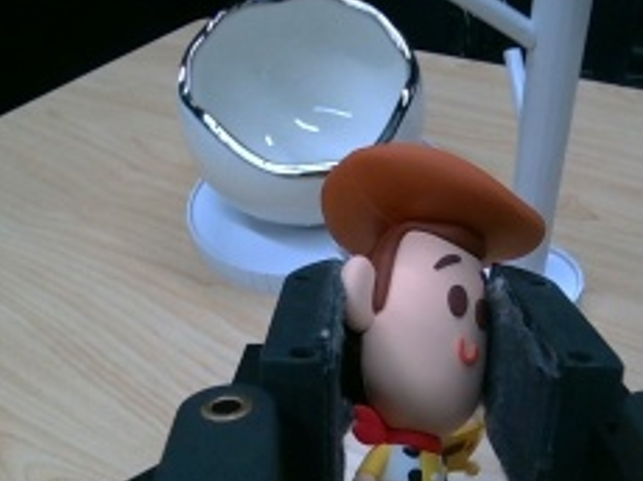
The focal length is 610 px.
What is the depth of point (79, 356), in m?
0.313
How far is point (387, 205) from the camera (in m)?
0.101
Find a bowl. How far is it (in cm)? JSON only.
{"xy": [297, 79], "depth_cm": 37.2}
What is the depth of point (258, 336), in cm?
31.1
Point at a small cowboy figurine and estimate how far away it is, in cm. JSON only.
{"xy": [426, 219], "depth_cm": 10.2}
